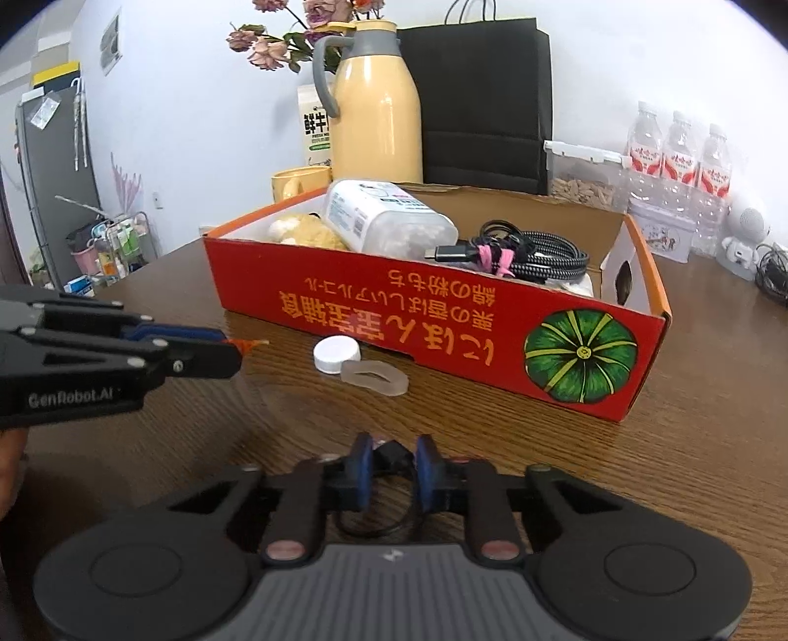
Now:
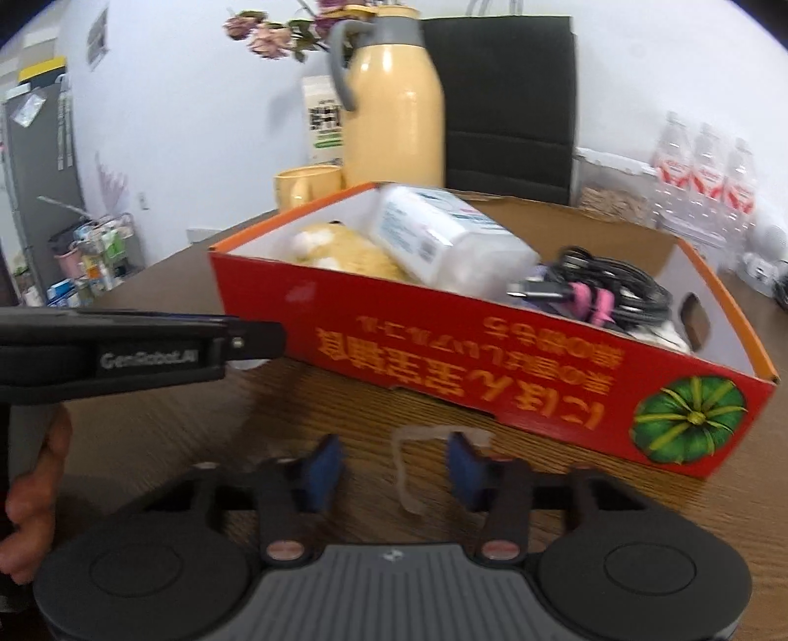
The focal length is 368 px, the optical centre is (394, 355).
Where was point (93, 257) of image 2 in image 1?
[109, 254]
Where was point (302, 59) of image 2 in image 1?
[296, 70]
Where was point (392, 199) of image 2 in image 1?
[337, 190]
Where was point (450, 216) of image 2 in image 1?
[378, 200]
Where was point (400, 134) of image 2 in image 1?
[378, 136]
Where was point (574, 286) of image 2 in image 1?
[479, 248]
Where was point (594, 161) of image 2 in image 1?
[560, 153]
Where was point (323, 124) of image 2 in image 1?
[316, 128]
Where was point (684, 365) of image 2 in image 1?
[556, 300]
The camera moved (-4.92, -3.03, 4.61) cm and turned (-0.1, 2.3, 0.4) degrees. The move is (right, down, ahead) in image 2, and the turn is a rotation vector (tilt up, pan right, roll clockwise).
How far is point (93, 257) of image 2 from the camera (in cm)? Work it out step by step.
In image 1: (109, 254)
Lens distortion: too large to triangulate
Estimated depth: about 128.2 cm
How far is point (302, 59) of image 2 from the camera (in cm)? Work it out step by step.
In image 1: (296, 70)
Lens distortion: too large to triangulate
Estimated depth: about 44.7 cm
